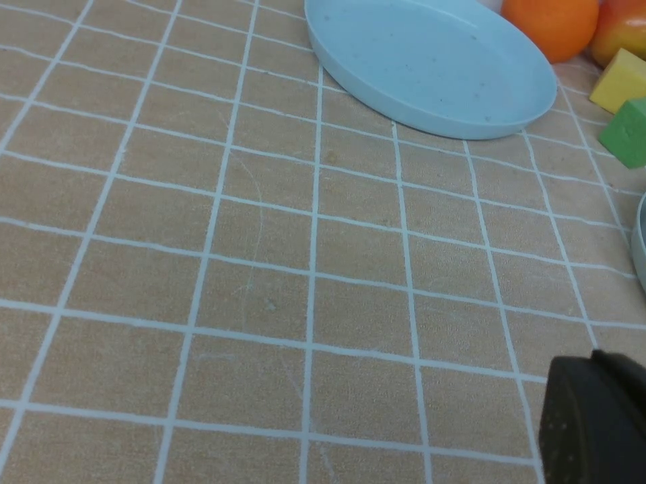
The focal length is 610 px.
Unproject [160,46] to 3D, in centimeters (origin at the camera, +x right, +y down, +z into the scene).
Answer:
(-9.7, -11.7, 37.2)

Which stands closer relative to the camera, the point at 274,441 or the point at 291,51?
the point at 274,441

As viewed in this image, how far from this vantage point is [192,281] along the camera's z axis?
10.03 inches

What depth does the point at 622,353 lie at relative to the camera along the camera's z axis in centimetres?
29.2

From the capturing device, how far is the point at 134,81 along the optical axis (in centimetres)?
34.1

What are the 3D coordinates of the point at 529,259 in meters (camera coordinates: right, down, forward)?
(0.111, 0.010, 0.323)

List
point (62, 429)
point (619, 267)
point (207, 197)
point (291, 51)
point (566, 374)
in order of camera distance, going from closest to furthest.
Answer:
1. point (566, 374)
2. point (62, 429)
3. point (207, 197)
4. point (619, 267)
5. point (291, 51)

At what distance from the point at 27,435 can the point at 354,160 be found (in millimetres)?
214

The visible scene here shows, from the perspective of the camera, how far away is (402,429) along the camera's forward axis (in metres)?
0.230

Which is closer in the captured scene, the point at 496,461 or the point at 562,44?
the point at 496,461

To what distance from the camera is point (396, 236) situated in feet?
1.012

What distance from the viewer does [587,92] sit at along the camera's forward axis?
1.585ft

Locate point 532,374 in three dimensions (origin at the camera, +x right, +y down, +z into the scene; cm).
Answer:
(9.4, 6.0, 26.8)

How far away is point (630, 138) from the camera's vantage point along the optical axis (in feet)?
1.364

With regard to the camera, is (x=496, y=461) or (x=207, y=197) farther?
(x=207, y=197)

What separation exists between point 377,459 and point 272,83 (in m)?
0.240

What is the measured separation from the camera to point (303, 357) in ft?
0.795

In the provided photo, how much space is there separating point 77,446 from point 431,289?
0.164 metres

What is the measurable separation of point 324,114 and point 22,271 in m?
0.194

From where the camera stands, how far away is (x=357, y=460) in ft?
0.711

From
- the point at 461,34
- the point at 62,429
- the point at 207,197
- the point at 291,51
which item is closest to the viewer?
the point at 62,429

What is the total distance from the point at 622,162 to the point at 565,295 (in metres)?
0.164

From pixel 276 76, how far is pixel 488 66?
0.559ft
